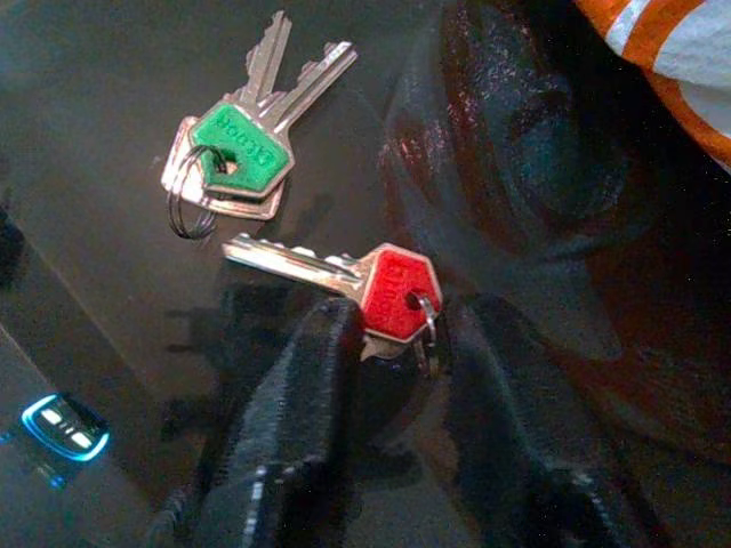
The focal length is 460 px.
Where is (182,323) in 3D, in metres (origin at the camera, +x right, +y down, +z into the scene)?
(-0.046, 0.014, 0.115)

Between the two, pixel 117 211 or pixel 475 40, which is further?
pixel 475 40

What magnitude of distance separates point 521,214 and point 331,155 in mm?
58

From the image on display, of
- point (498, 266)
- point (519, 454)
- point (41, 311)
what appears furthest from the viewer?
point (498, 266)

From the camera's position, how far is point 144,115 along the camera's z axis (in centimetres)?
12.3

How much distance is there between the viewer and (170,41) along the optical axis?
12.8 centimetres

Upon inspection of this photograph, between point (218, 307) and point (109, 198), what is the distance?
4.0cm

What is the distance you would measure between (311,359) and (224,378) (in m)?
0.05

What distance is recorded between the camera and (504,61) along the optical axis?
145 mm

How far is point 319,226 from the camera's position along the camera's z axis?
12.4 centimetres

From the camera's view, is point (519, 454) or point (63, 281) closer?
point (519, 454)

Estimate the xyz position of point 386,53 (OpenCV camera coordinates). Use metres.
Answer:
(0.006, -0.065, 0.138)

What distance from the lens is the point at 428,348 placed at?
11.9cm

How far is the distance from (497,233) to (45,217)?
120mm

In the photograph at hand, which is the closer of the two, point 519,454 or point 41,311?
point 519,454

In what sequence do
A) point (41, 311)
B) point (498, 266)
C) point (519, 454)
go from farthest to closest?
point (498, 266), point (41, 311), point (519, 454)

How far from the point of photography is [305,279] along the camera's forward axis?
4.54 inches

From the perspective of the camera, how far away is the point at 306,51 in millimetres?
133

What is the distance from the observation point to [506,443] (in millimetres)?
65

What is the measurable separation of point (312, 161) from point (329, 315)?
52 millimetres

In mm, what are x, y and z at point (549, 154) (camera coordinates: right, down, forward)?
(57, -35, 142)

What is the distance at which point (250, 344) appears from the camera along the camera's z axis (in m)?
0.12

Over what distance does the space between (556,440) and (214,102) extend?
116mm
